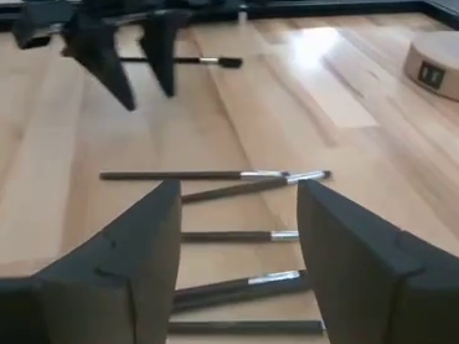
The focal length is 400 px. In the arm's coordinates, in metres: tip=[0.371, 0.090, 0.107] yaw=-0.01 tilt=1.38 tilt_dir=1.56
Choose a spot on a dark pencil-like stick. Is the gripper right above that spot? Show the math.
Dark pencil-like stick: pixel (251, 188)
Spot straight below the gripper: below the picture
Error right in the picture ≈ 0.024 m
Error up in the picture ≈ 0.145 m
Picture right, in the arm's axes = (cos(yaw), sin(yaw)) = (cos(-0.01), sin(-0.01)) = (1.000, -0.010)
Picture up, in the arm's axes = (-sin(yaw), cos(yaw)) = (0.010, 1.000)
Move = error right × picture right + error up × picture up = 0.024 × (1.000, -0.010) + 0.145 × (0.010, 1.000) = (0.025, 0.145) m
New position = tip + move = (0.371, 0.090) + (0.025, 0.145) = (0.396, 0.235) m
Length of the move = √(0.025² + 0.145²) = 0.147 m
Lined up (within 0.02 m)? 0.147 ≥ 0.02, so no
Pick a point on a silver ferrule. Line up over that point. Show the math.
Silver ferrule: pixel (289, 275)
Spot straight below the gripper: below the picture
Error right in the picture ≈ 0.038 m
Error up in the picture ≈ 0.070 m
Picture right, in the arm's axes = (cos(yaw), sin(yaw)) = (cos(-0.01), sin(-0.01)) = (1.000, -0.010)
Picture up, in the arm's axes = (-sin(yaw), cos(yaw)) = (0.010, 1.000)
Move = error right × picture right + error up × picture up = 0.038 × (1.000, -0.010) + 0.070 × (0.010, 1.000) = (0.039, 0.070) m
New position = tip + move = (0.371, 0.090) + (0.039, 0.070) = (0.410, 0.160) m
Length of the move = √(0.039² + 0.070²) = 0.080 m
Lined up already (within 0.02 m)? 0.080 ≥ 0.02, so no
